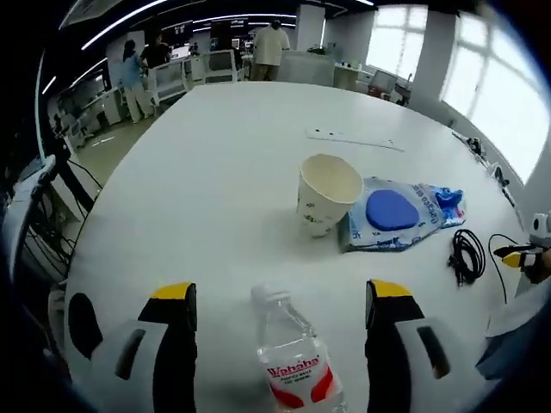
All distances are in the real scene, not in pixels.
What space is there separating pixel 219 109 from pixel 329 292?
0.54 metres

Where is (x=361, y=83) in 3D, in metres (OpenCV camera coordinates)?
(1.296, -1.970, 2.281)

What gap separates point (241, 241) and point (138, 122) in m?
3.51

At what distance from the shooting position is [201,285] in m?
0.17

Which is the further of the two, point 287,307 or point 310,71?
point 310,71

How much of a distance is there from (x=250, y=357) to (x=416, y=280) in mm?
226

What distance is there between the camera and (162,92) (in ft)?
5.35

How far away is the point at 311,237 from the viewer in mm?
220

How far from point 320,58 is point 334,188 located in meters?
1.59

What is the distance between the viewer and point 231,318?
15.0cm

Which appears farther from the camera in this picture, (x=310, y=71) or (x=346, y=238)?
(x=310, y=71)

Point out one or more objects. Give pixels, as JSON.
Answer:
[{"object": "clear plastic bottle", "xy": [291, 366]}, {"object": "paper cup", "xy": [327, 191]}]

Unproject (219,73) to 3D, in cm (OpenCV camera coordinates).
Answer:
(-81.5, -172.6, 183.7)

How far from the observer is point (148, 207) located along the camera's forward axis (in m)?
0.23

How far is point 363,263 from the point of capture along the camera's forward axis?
200mm

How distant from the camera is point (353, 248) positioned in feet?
0.69

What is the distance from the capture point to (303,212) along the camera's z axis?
192 mm
